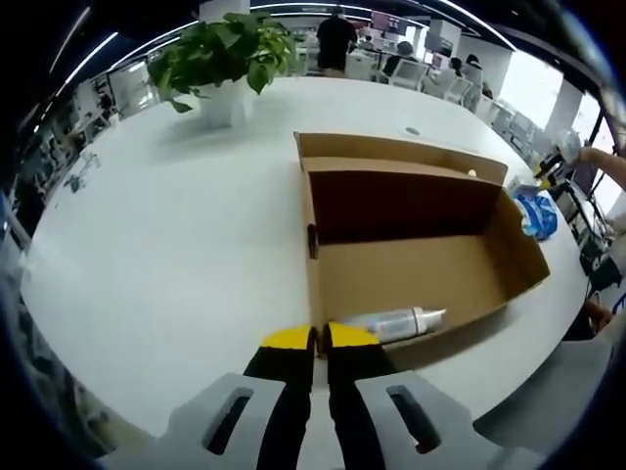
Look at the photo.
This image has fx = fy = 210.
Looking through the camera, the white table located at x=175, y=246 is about 23.1 cm away.
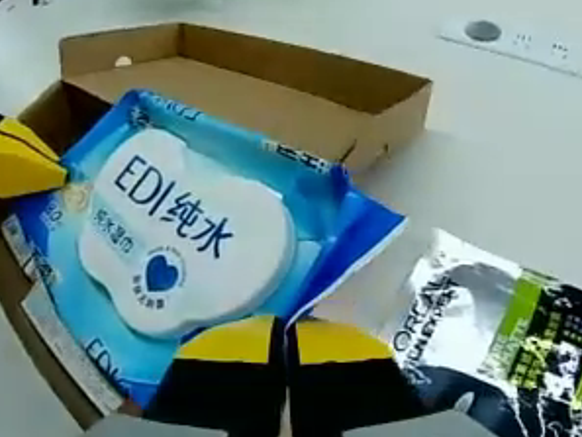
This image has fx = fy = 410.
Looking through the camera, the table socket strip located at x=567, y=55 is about 32.2 cm away.
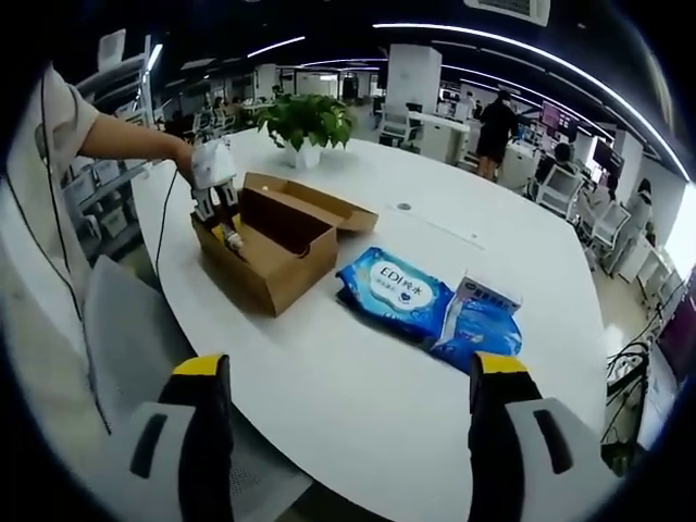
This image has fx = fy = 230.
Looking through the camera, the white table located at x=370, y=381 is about 27.6 cm away.
